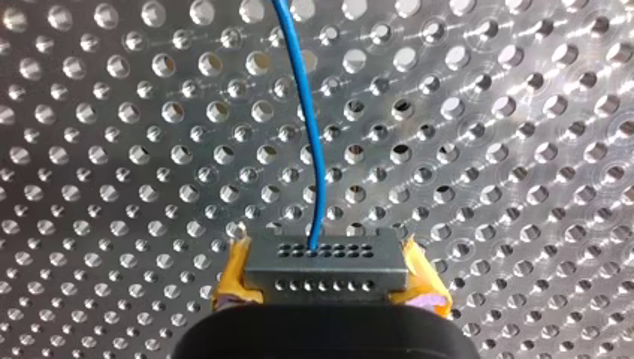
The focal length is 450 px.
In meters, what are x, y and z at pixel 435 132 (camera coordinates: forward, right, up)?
(0.192, 0.050, 0.025)

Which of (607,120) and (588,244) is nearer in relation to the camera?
(607,120)

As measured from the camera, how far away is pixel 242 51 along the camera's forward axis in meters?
0.184

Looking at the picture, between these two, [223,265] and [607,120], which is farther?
[223,265]

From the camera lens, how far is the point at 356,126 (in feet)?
0.637

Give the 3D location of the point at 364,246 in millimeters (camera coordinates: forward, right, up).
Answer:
(123, 12, -15)

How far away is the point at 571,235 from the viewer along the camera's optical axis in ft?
0.686

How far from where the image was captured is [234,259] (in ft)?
0.414

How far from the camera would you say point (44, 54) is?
192mm

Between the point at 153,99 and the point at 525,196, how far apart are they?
0.558ft

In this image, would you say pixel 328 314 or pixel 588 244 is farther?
pixel 588 244

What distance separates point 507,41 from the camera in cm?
17.3

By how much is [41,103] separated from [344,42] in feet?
0.455

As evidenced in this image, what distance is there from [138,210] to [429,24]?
16.3cm

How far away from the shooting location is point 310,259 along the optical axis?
0.118 m

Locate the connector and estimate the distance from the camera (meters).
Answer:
(326, 259), 0.117 meters

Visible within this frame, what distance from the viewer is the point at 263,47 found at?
183 mm

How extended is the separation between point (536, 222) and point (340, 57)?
11.6 centimetres

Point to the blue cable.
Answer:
[308,112]

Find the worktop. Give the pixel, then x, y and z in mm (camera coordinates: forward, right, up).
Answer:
(112, 150), at (211, -96, 19)
